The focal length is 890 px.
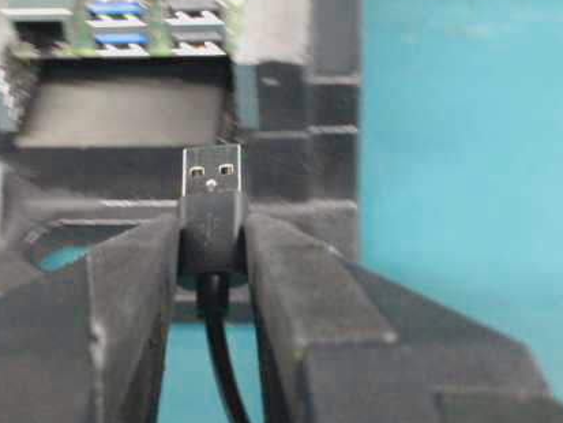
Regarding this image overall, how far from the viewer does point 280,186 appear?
225 millimetres

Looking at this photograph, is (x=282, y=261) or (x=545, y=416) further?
(x=282, y=261)

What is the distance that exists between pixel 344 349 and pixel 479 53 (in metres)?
0.219

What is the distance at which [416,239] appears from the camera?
0.761 feet

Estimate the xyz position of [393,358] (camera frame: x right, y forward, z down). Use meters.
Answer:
(0.010, 0.084, 0.014)

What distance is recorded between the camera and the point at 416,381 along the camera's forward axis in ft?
0.263

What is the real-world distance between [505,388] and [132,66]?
0.594 ft

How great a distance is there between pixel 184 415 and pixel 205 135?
6.9 cm

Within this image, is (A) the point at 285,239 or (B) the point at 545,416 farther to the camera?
(A) the point at 285,239

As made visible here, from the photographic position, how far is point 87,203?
23.2 cm

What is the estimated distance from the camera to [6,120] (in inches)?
8.45

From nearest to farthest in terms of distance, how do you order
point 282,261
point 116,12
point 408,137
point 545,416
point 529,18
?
point 545,416 < point 282,261 < point 116,12 < point 408,137 < point 529,18

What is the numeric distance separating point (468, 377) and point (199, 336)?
0.450 ft

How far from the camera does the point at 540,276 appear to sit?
0.222m

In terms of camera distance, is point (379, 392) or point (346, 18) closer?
point (379, 392)

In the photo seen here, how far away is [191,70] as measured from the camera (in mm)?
238

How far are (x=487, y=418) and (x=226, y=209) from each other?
0.308 feet

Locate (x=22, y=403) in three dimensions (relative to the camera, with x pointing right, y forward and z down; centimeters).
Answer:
(-2.2, 7.4, 1.6)

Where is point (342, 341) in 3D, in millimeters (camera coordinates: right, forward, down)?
(6, 87, 13)

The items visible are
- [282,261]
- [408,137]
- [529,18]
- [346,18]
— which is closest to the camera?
[282,261]

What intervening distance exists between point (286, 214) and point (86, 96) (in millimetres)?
62

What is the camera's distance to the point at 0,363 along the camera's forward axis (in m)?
0.079

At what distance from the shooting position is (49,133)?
22.4 centimetres
